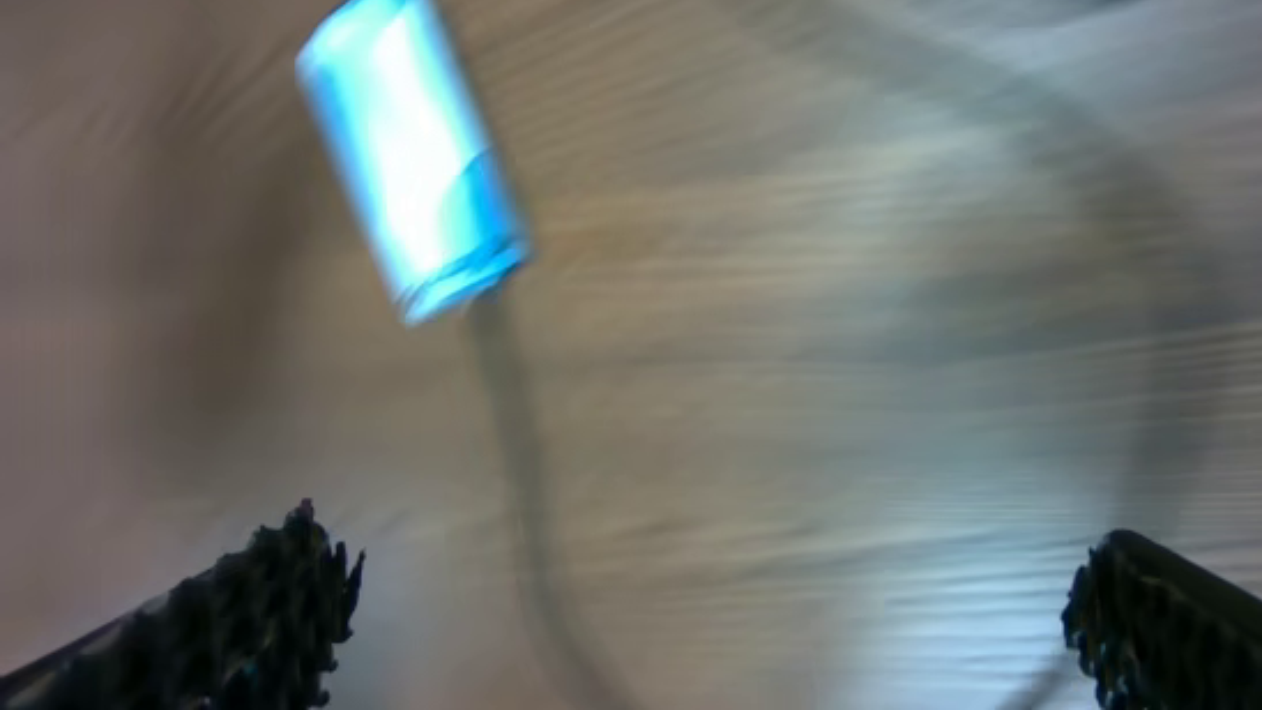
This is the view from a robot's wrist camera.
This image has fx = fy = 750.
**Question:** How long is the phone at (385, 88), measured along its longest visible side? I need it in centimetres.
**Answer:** 15.8 centimetres

